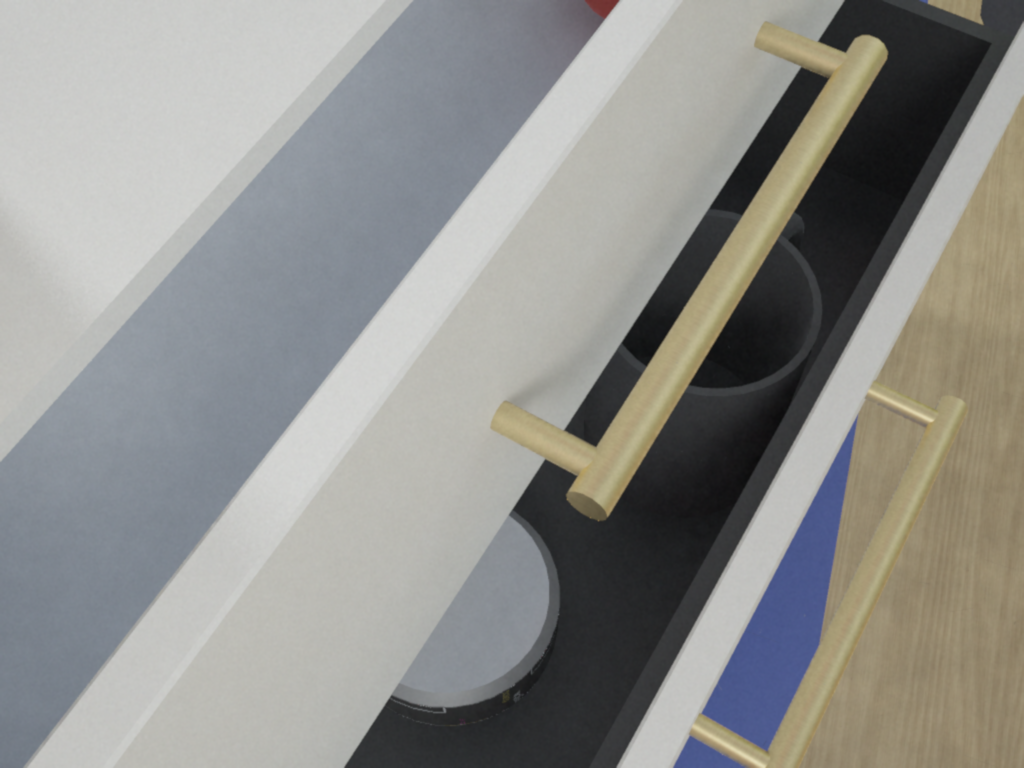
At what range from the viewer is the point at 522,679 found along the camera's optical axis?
0.449m

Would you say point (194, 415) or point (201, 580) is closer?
point (201, 580)

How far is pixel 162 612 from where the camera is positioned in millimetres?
202

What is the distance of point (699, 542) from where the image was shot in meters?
0.506

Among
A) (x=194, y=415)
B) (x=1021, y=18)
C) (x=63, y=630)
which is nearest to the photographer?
(x=63, y=630)

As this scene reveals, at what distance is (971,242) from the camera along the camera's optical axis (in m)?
1.710

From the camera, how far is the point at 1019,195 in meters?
1.750

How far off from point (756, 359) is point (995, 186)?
1402 mm

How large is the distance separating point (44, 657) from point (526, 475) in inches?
5.58

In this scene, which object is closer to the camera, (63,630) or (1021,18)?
(63,630)

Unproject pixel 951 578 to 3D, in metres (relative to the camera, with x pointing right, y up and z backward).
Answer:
(0.526, -0.233, -1.466)

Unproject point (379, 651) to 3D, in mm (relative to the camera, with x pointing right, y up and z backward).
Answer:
(-32, -65, -299)

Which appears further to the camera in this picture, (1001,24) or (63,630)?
(1001,24)

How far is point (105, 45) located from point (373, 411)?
100mm

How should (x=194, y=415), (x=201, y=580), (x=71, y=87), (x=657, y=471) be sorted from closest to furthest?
(x=201, y=580) < (x=71, y=87) < (x=194, y=415) < (x=657, y=471)

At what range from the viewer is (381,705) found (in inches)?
12.84

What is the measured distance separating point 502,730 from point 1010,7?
1.689 feet

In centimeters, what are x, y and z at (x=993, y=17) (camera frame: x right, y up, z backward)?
(28.3, 21.5, -72.0)

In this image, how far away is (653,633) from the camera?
487 mm

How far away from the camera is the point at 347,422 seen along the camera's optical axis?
0.721 ft

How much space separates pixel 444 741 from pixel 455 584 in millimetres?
153

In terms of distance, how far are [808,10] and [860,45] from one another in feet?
0.208

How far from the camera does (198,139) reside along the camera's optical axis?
24.0cm
